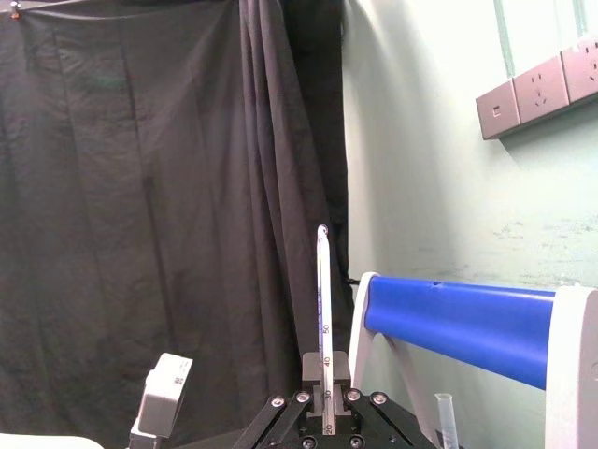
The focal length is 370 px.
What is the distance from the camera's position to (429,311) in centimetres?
38.4

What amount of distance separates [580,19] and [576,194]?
0.881 feet

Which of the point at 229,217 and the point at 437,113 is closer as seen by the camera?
the point at 437,113

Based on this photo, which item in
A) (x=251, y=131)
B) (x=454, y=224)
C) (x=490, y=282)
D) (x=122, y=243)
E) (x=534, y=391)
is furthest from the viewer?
(x=122, y=243)

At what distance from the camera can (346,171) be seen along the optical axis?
3.914 feet

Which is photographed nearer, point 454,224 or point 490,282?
point 490,282

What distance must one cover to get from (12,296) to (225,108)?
86.0 centimetres

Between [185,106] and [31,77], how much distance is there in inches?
18.63

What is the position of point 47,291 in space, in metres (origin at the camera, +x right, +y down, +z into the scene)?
(-0.772, 0.184, 1.102)

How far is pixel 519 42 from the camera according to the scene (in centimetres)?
65.7

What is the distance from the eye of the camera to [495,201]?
753 millimetres

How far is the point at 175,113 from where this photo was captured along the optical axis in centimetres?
114.1

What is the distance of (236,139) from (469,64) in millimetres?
678

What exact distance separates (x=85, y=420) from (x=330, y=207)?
3.254 ft

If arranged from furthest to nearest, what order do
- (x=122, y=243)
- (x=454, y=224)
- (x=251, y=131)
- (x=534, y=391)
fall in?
(x=122, y=243)
(x=251, y=131)
(x=454, y=224)
(x=534, y=391)

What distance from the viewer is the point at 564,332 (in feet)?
0.796

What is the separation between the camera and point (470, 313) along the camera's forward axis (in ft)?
1.086

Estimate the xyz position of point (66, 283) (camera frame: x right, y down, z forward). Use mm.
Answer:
(-716, 162, 1107)

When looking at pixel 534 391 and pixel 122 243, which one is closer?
pixel 534 391

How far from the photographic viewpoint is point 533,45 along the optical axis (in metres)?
0.633

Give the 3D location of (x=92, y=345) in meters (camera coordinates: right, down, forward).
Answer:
(-0.638, 0.350, 1.111)

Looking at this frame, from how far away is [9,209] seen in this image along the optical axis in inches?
43.21

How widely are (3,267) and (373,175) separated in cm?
116.7
